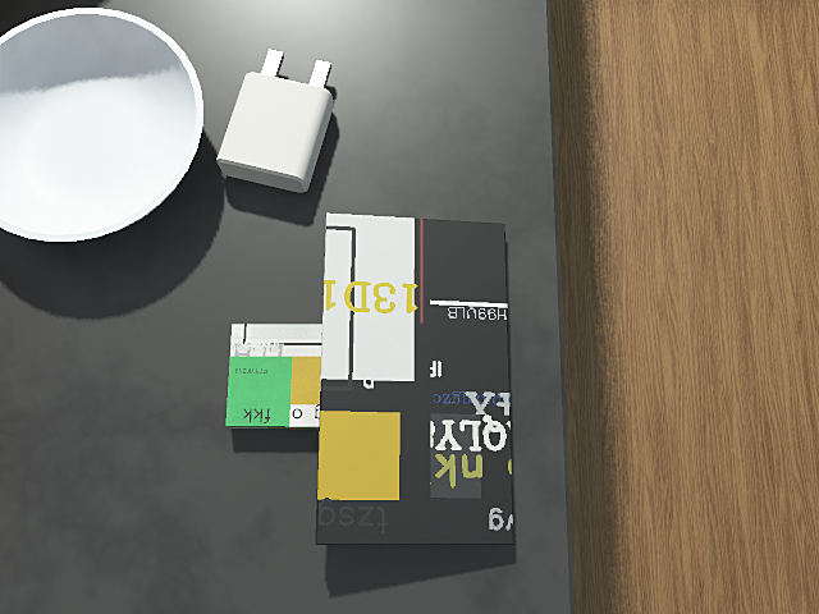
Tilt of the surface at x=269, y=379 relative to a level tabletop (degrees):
0
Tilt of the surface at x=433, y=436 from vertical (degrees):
81
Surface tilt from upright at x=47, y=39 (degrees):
34
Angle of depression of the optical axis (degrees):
75
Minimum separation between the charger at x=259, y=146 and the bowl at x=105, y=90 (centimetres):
0.9
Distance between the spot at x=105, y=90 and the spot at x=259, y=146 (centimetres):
8.1
